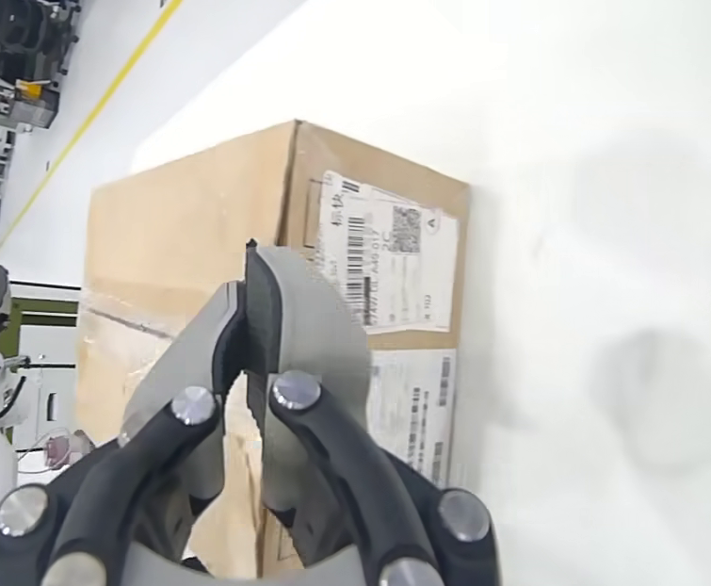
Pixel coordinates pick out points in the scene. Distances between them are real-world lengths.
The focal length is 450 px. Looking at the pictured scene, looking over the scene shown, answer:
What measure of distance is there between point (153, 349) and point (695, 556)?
32.6 cm

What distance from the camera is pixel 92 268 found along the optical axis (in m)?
0.389

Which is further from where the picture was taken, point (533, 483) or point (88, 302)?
point (88, 302)

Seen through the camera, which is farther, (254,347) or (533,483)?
(533,483)

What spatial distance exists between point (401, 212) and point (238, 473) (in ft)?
0.547

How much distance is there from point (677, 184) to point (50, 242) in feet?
13.057

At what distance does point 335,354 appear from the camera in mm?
94

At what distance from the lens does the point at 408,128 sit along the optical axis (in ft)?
1.188

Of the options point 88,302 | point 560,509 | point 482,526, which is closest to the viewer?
point 482,526

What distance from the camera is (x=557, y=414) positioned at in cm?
28.7

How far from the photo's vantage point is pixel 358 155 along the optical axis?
9.36 inches

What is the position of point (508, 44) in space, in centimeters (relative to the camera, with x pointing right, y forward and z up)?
(10.1, 31.0, 16.6)

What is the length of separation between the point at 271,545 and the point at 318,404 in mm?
170

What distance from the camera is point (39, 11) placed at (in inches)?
123.20

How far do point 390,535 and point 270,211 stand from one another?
0.173 m

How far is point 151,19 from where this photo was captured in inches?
91.07

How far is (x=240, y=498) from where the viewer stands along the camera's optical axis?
0.719 ft

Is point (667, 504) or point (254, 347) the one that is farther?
point (667, 504)

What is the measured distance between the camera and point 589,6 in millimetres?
277

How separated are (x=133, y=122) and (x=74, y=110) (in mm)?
1369

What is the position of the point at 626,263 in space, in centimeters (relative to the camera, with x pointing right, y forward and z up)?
(14.3, 26.5, 1.7)

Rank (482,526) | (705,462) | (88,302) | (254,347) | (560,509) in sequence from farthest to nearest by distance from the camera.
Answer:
(88,302) > (560,509) > (705,462) > (254,347) > (482,526)

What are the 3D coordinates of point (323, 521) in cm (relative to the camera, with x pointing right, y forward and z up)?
(-0.6, 7.8, -3.9)
